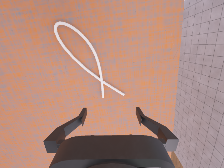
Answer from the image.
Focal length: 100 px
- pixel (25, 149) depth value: 31.1 centimeters
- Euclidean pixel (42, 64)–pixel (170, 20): 27.7 centimeters
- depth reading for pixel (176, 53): 22.0 centimeters
